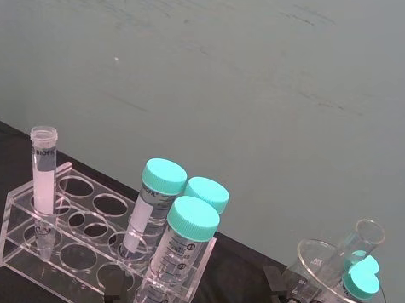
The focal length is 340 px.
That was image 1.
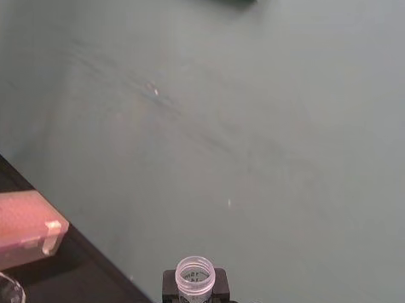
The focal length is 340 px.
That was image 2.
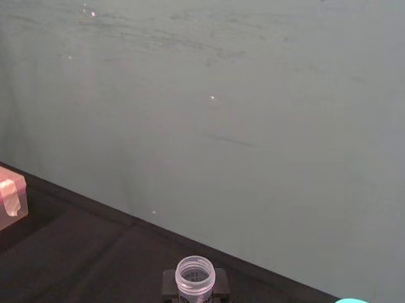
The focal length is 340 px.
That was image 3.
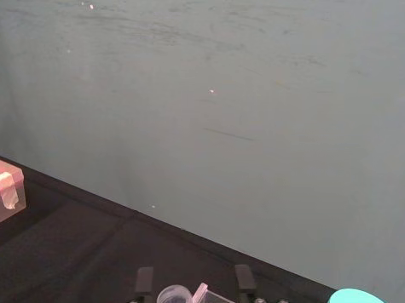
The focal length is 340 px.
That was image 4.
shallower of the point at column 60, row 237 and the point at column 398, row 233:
The point at column 60, row 237
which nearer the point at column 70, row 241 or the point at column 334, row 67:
The point at column 70, row 241
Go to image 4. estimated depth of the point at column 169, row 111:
753mm
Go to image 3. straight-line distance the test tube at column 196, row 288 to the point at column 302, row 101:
547mm
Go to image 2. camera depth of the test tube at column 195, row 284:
139mm
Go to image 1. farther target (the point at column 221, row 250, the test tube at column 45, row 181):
The point at column 221, row 250
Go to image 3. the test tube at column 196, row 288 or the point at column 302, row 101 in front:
The test tube at column 196, row 288
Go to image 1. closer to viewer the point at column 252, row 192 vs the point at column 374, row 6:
The point at column 374, row 6
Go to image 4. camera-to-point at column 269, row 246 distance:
798mm
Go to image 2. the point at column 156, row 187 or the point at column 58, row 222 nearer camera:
The point at column 58, row 222
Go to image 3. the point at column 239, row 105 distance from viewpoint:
683mm
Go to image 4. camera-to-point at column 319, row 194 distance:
692mm
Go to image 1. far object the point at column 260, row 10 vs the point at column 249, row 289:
The point at column 260, row 10
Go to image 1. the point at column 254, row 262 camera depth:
394mm
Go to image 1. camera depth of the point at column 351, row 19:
628mm
